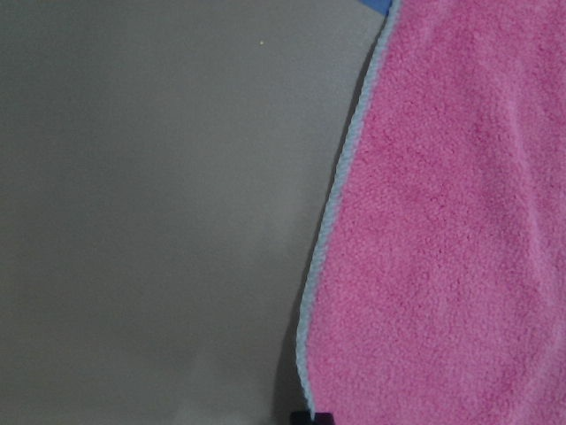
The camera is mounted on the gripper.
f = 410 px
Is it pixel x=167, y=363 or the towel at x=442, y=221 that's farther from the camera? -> The towel at x=442, y=221
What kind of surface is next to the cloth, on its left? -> a plain grey surface
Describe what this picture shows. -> A pink towel with a light grey-blue stitched edge lies beside a plain grey surface, with a bit of blue at the top edge and a small dark object at the bottom edge.
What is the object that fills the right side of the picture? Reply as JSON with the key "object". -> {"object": "towel"}
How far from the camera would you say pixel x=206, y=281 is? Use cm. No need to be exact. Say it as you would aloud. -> Sixteen centimetres
